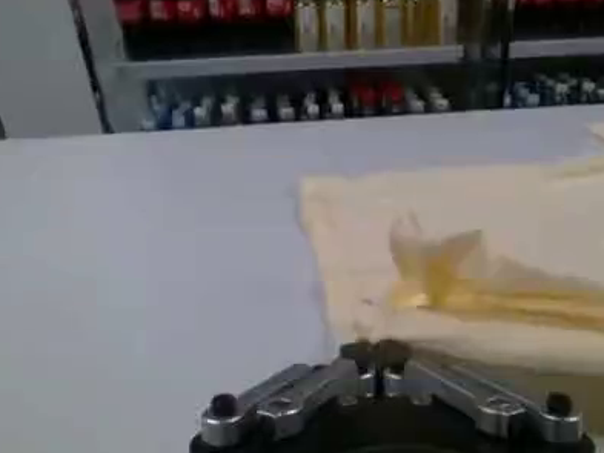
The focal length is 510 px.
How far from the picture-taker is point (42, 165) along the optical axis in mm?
544

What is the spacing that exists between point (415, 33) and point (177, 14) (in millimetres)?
602

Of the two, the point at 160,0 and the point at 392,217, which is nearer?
the point at 392,217

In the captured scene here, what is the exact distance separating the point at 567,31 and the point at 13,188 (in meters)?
1.361

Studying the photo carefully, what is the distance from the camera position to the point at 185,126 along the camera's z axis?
4.543ft

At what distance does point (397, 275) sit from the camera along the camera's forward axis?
0.318 m

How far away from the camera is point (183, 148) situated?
0.563 meters

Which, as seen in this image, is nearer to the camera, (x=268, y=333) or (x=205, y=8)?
(x=268, y=333)

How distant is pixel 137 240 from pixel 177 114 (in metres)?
1.086

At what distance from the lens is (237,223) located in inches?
16.12

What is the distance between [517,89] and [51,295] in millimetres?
1437

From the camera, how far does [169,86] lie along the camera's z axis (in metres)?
1.545

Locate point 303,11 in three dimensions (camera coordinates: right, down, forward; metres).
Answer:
(0.006, -0.537, 1.268)

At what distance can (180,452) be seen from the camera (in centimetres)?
23.0

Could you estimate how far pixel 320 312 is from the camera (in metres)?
0.306

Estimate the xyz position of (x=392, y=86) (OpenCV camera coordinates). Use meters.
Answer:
(0.260, -0.397, 1.424)

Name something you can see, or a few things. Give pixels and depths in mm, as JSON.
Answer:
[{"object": "T-shirt", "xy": [589, 244], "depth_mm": 347}]

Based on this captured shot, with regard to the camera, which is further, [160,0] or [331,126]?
[160,0]
